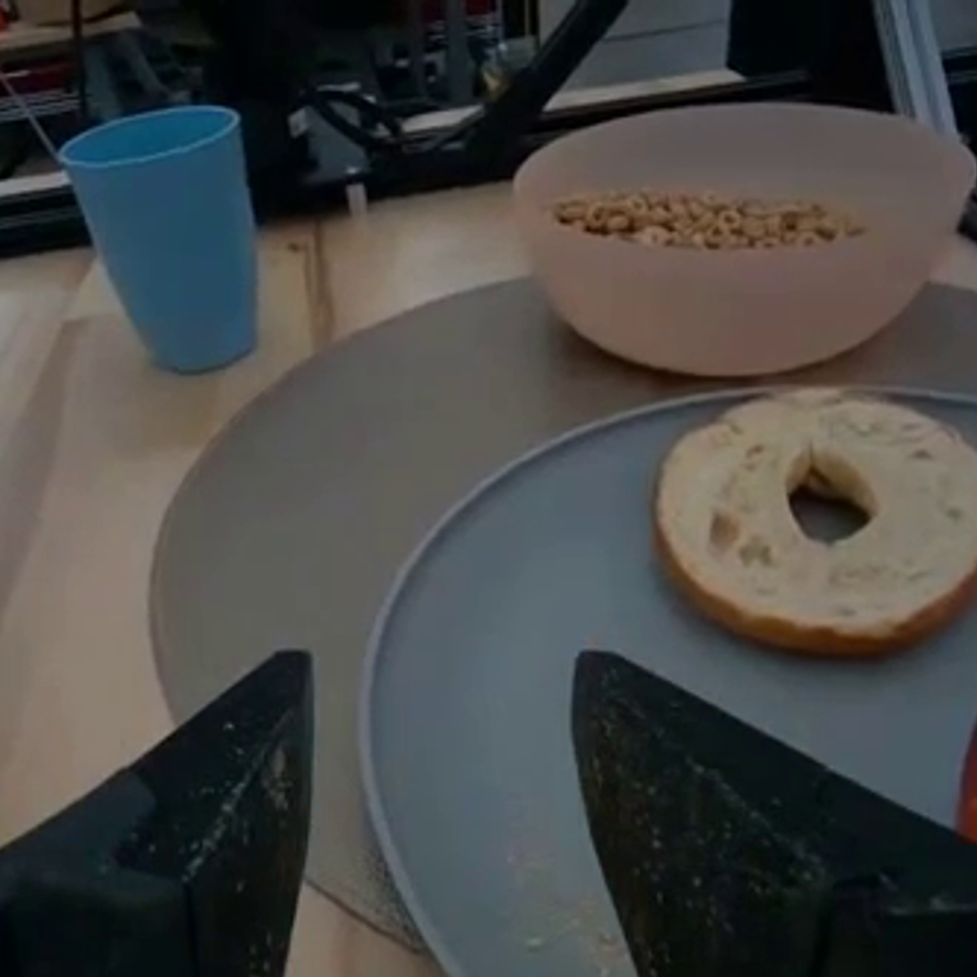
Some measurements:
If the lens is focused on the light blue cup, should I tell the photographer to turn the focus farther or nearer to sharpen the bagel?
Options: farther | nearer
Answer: nearer
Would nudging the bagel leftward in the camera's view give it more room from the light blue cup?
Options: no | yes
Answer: no
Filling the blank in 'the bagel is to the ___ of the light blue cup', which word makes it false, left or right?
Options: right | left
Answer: left
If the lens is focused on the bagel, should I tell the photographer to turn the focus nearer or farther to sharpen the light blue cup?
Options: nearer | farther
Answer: farther
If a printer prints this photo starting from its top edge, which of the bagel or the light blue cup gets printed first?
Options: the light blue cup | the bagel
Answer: the light blue cup
